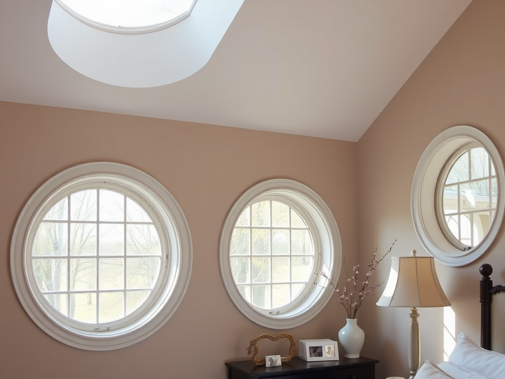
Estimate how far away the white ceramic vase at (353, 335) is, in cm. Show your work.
Edge pixels: (351, 318), (351, 358)
Physical size ≈ 26.9 cm
Size in pixels = 358 - 318 = 40 px
Focal length ≈ 590 px
Depth = focal length · physical size / size in pixels = 590 · 26.9 / 40 = 396.8 cm
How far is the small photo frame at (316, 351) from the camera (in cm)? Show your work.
Edge pixels: (298, 351), (338, 350)
Physical size ≈ 26.3 cm
Size in pixels = √((338 - 298)² + (351 - 350)²) = 40 px
Depth = focal length · physical size / size in pixels = 590 · 26.3 / 40 = 387.9 cm
